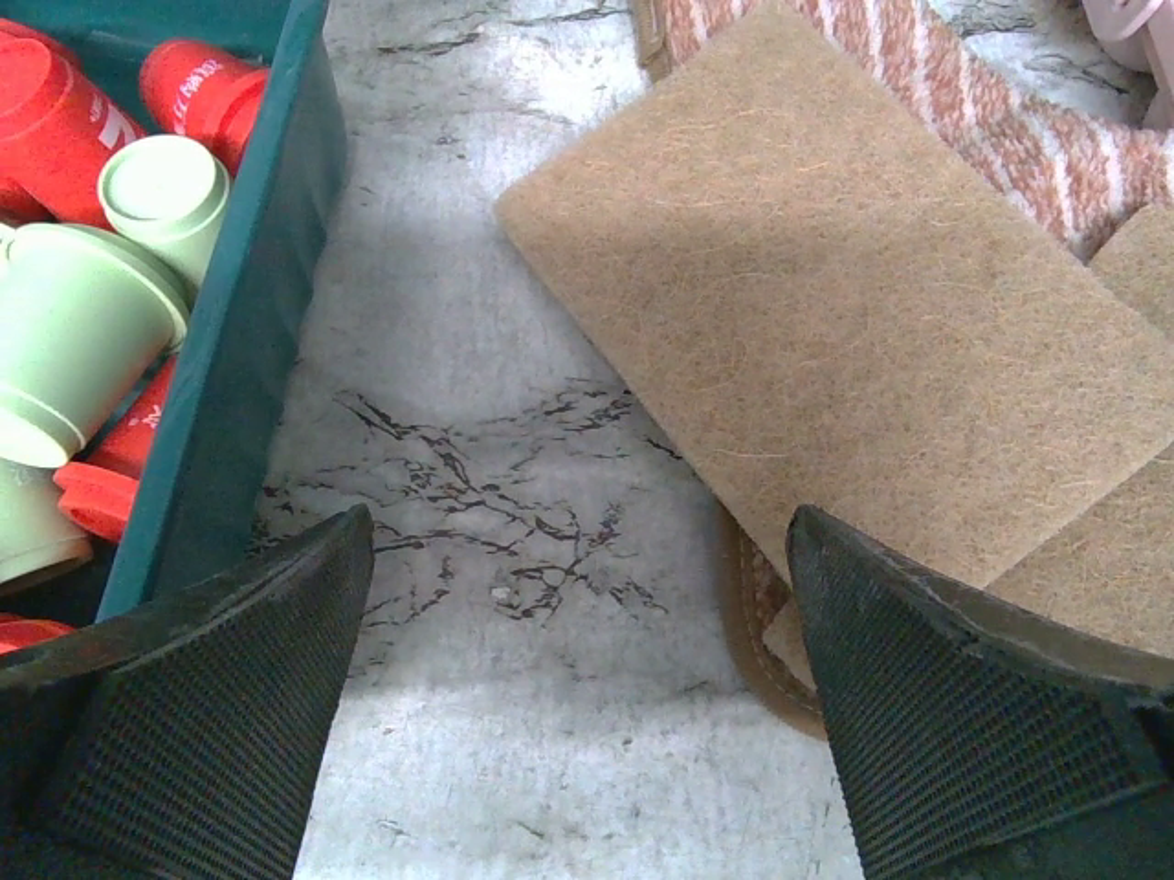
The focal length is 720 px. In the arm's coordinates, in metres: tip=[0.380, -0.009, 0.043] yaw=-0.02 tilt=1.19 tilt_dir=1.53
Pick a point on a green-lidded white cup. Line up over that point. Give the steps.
Green-lidded white cup: pixel (92, 307)
Where the gripper would land: (562, 555)
Gap right in the image ≈ -0.091 m
Gap up in the image ≈ 0.038 m
Image right, in the arm's axes = (cos(yaw), sin(yaw)) = (cos(-0.02), sin(-0.02)) = (1.000, -0.020)
Image up, in the arm's axes = (-sin(yaw), cos(yaw)) = (0.020, 1.000)
Move = gap right × image right + gap up × image up = -0.091 × (1.000, -0.020) + 0.038 × (0.020, 1.000) = (-0.090, 0.040) m
New position = tip + move = (0.380, -0.009) + (-0.090, 0.040) = (0.290, 0.031) m
Distance to move = √((-0.090)² + 0.040²) = 0.098 m
Lined up to begin with (within 0.02 m)? 0.098 ≥ 0.02, so no
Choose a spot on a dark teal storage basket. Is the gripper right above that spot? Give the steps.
Dark teal storage basket: pixel (189, 530)
Where the gripper would land: (562, 555)
Gap right in the image ≈ -0.063 m
Gap up in the image ≈ -0.006 m (as if seen from straight overhead; perspective puts the point's pixel above the landing spot)
Image right, in the arm's axes = (cos(yaw), sin(yaw)) = (cos(-0.02), sin(-0.02)) = (1.000, -0.020)
Image up, in the arm's axes = (-sin(yaw), cos(yaw)) = (0.020, 1.000)
Move = gap right × image right + gap up × image up = -0.063 × (1.000, -0.020) + (-0.006) × (0.020, 1.000) = (-0.063, -0.005) m
New position = tip + move = (0.380, -0.009) + (-0.063, -0.005) = (0.317, -0.014) m
Distance to move = √((-0.063)² + (-0.005)²) = 0.063 m
Lined up (within 0.02 m)? 0.063 ≥ 0.02, so no
